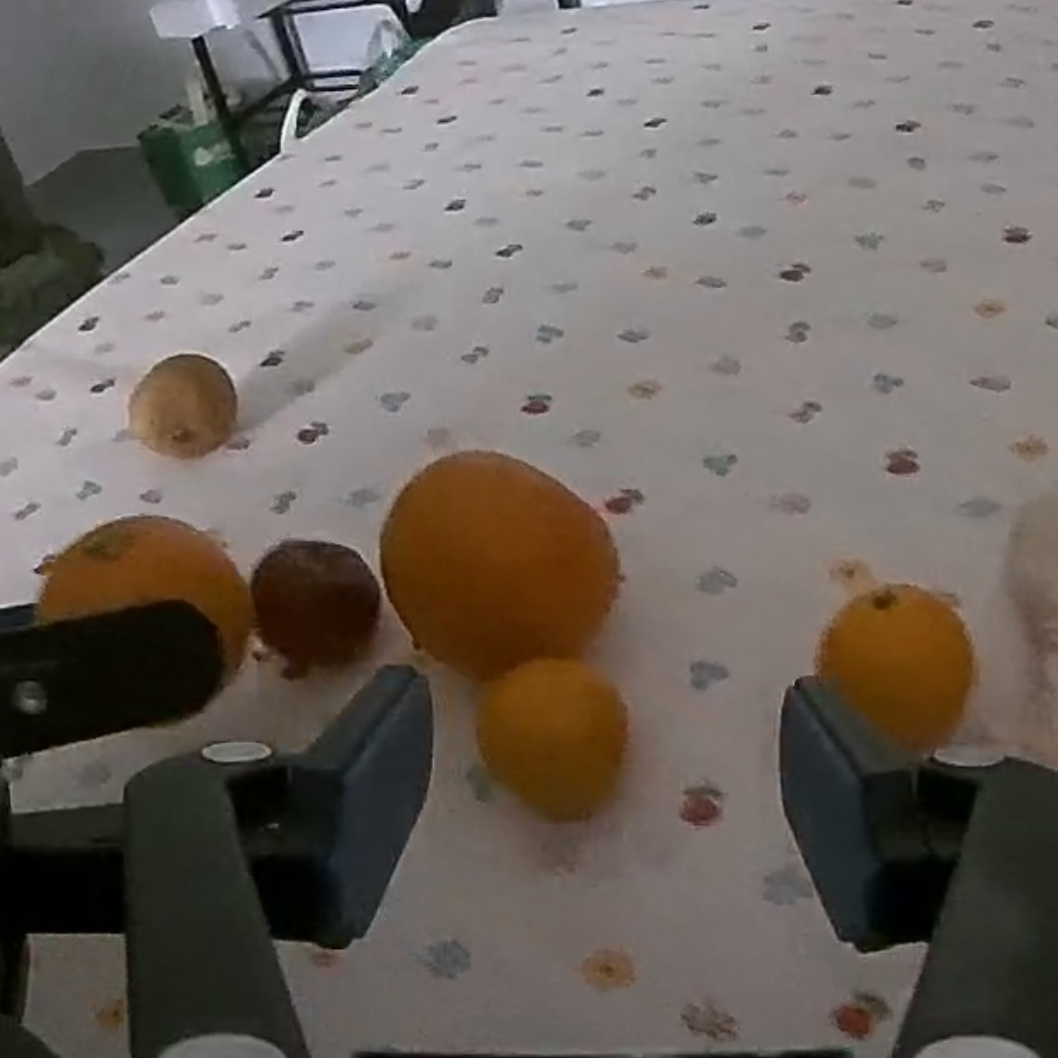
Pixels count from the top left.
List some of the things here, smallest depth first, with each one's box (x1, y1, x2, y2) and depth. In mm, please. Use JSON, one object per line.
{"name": "small orange fruit", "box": [817, 586, 975, 755], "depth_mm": 188}
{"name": "small orange fruit", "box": [476, 658, 629, 822], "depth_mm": 193}
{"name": "small orange fruit", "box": [36, 515, 255, 681], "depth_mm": 201}
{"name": "large orange fruit", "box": [379, 451, 620, 682], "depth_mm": 207}

